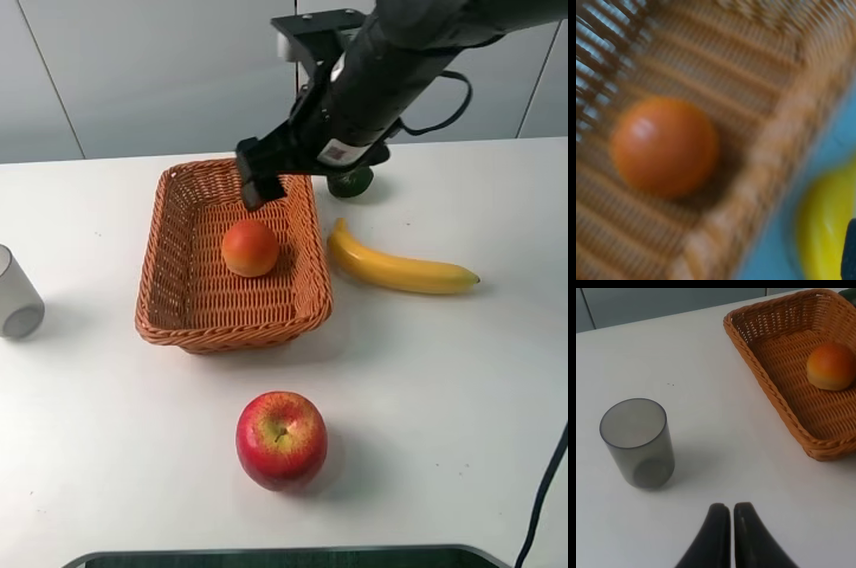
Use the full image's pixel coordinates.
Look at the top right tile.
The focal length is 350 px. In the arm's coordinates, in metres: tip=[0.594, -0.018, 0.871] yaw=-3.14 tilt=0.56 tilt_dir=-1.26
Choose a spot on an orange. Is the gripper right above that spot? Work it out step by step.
Orange: at (663, 146)
Where the gripper would land: (727, 208)
Error right in the picture ≈ -0.037 m
Error up in the picture ≈ 0.039 m
Picture right, in the arm's axes = (cos(yaw), sin(yaw)) = (cos(-3.14), sin(-3.14)) = (-1.000, -0.002)
Picture up, in the arm's axes = (-sin(yaw), cos(yaw)) = (0.002, -1.000)
Move = error right × picture right + error up × picture up = -0.037 × (-1.000, -0.002) + 0.039 × (0.002, -1.000) = (0.037, -0.039) m
Target = tip + move = (0.594, -0.018) + (0.037, -0.039) = (0.631, -0.057) m
Distance to move = √(0.037² + (-0.039)²) = 0.054 m
Lined up (within 0.02 m)? 0.054 ≥ 0.02, so no
